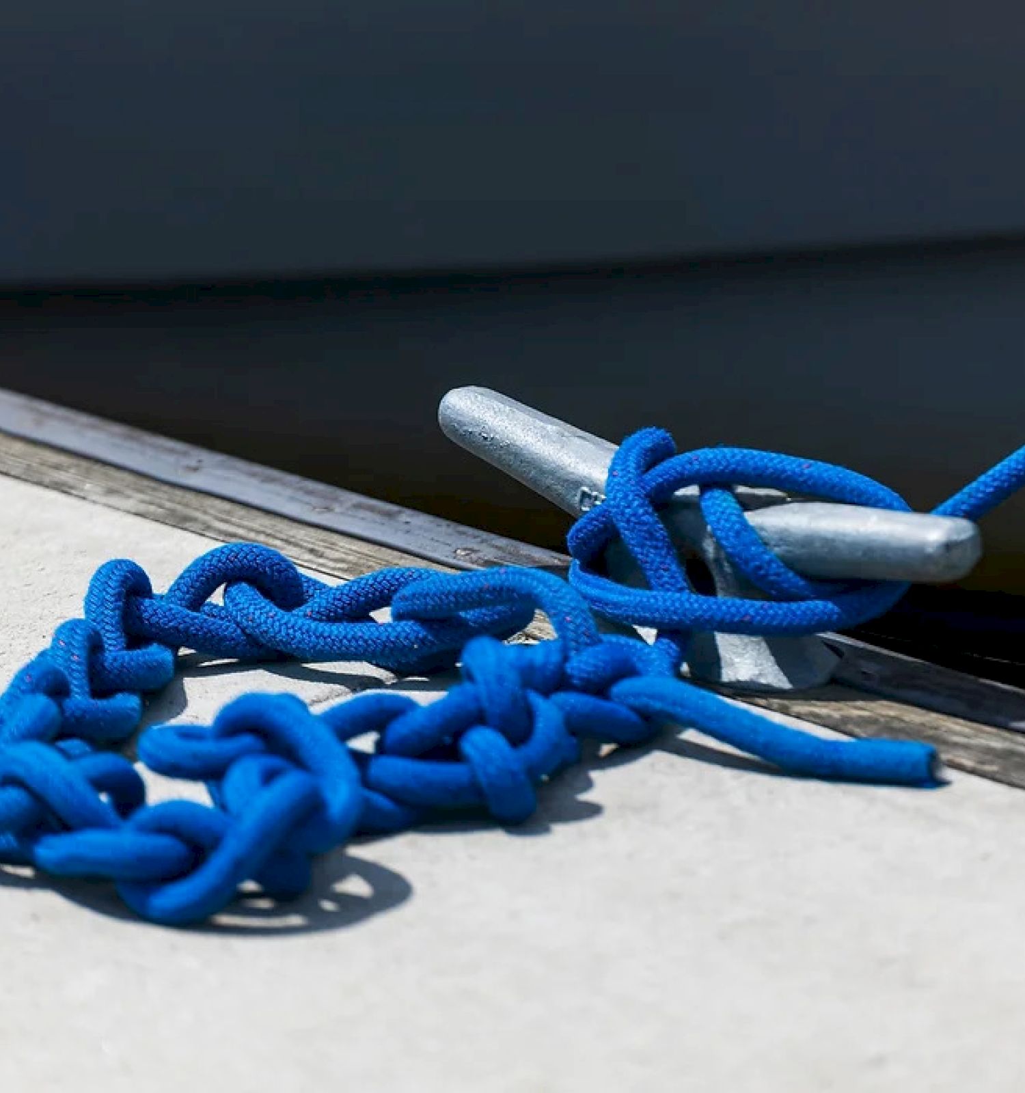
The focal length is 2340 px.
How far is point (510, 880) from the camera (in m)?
0.804
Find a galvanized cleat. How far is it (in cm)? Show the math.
Pixel: (771, 514)
Edge pixels: (443, 431), (954, 579)
Size in pixels = √((954 − 443)² + (579 − 431)²) = 532 px
Actual size ≈ 21.5 cm
Distance from the camera = focal length × actual size / size in pixels = 2340 × 21.5 / 532 = 94.6 cm
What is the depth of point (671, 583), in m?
0.925
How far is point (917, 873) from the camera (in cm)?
80.3
